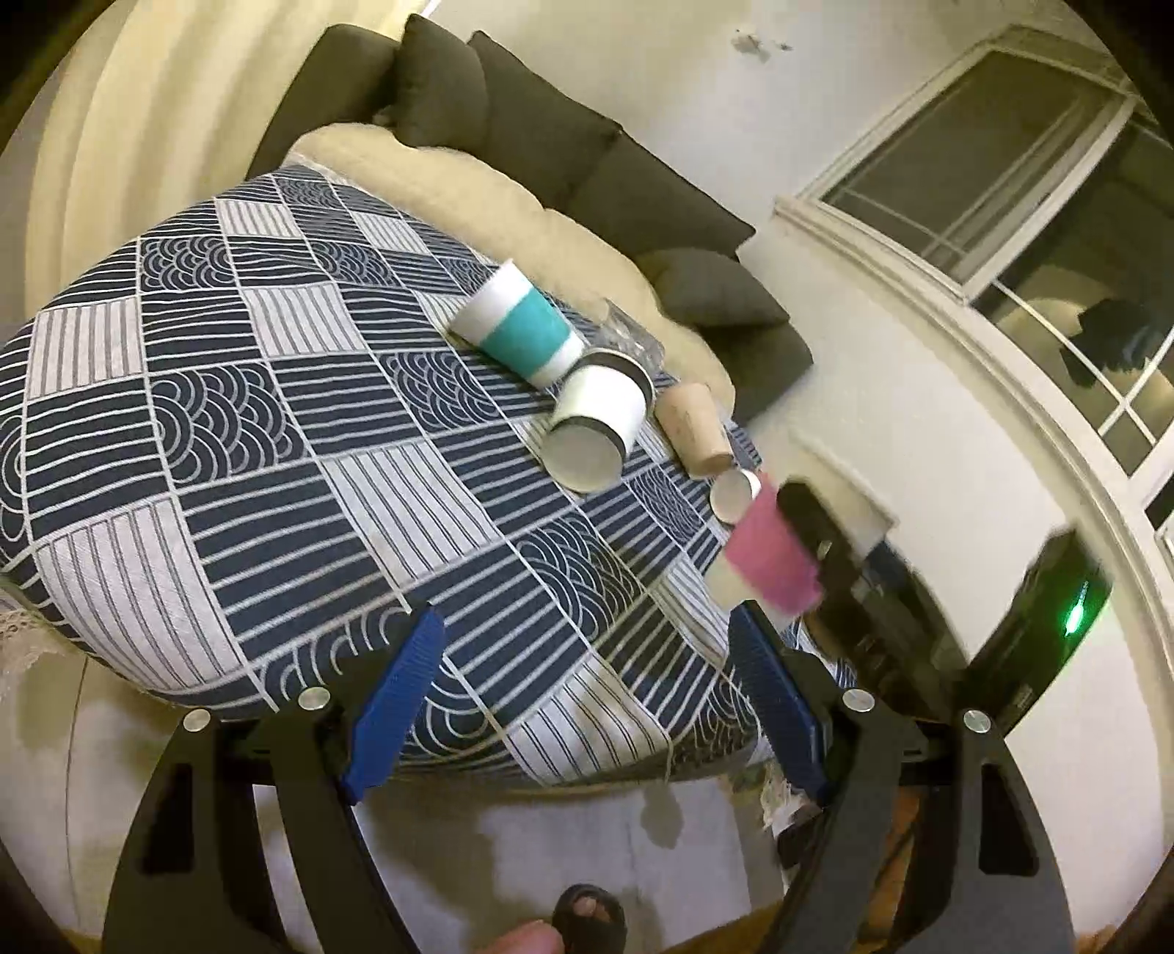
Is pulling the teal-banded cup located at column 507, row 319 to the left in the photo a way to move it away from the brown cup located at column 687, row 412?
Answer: yes
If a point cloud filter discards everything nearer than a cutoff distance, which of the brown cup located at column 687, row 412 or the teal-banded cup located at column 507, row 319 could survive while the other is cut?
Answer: the brown cup
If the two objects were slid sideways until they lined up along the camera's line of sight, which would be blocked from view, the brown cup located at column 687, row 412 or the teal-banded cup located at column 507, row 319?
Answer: the brown cup
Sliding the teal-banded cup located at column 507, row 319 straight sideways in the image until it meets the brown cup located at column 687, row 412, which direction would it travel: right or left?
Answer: right
